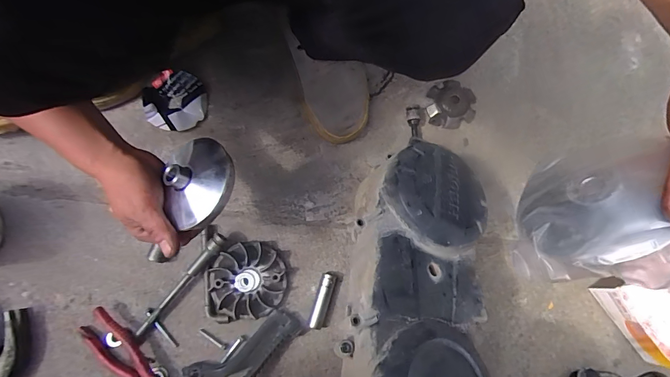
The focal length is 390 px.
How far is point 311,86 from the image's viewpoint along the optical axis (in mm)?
601

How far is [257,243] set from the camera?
566mm

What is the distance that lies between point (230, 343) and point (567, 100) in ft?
2.133

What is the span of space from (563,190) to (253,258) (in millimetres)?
411

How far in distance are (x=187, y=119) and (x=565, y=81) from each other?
619mm

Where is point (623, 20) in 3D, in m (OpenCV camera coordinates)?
(0.486, -0.283, 0.657)

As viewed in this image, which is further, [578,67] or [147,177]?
[578,67]

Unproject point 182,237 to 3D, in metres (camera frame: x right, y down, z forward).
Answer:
(-0.163, 0.053, 0.416)

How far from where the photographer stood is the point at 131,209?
15.49 inches

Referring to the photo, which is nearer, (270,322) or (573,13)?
(270,322)

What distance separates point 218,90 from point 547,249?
1.740 ft

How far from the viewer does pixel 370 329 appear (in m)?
0.395

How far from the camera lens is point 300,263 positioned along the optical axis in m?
0.582

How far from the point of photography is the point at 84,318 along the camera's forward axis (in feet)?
1.833

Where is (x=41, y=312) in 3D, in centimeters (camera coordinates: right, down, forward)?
(-42.4, 17.9, 56.3)

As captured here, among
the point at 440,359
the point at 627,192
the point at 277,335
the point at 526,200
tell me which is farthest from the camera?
the point at 277,335

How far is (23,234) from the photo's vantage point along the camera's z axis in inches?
23.00

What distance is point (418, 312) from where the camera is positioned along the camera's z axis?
0.411 metres

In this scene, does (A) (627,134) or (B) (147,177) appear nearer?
(B) (147,177)

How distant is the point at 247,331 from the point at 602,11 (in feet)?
2.542

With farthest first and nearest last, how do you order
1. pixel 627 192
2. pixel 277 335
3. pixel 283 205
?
pixel 283 205, pixel 277 335, pixel 627 192

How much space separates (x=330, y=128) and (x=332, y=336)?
0.310 m

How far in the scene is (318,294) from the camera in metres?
0.559
